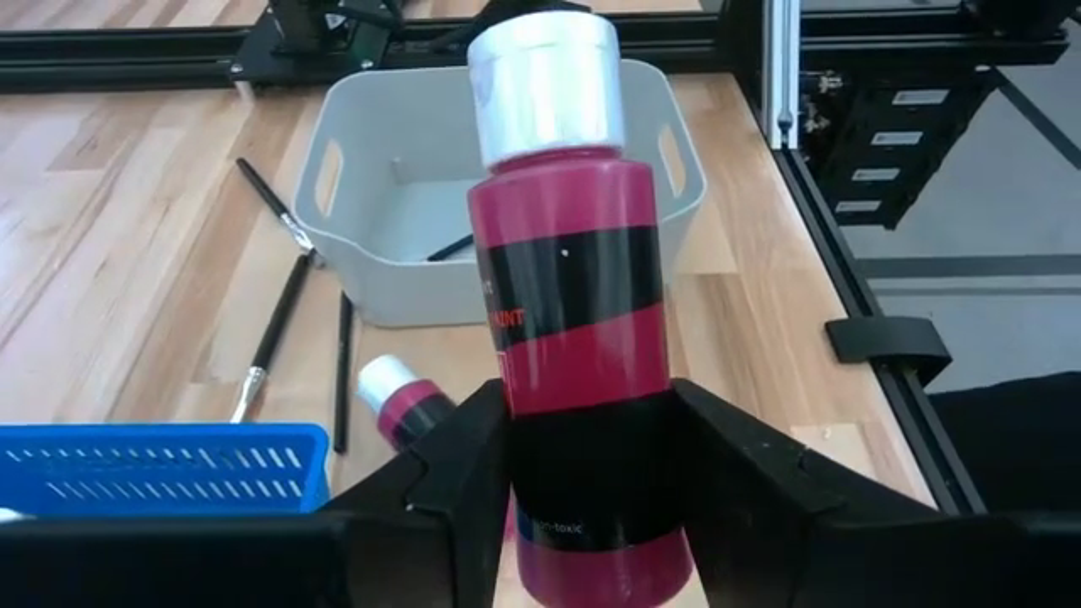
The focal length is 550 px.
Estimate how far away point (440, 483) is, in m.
0.064
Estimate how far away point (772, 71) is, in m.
0.411
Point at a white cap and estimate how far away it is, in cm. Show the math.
Location: (546, 53)
Edge pixels: (473, 95), (616, 74)
Size in pixels = √((616 - 473)² + (95 - 74)²) = 145 px
True size ≈ 2.4 cm
Distance = focal length · true size / size in pixels = 550 · 2.4 / 145 = 9.1 cm
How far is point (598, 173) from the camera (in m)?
0.086
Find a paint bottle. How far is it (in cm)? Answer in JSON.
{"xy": [561, 205], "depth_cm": 8.5}
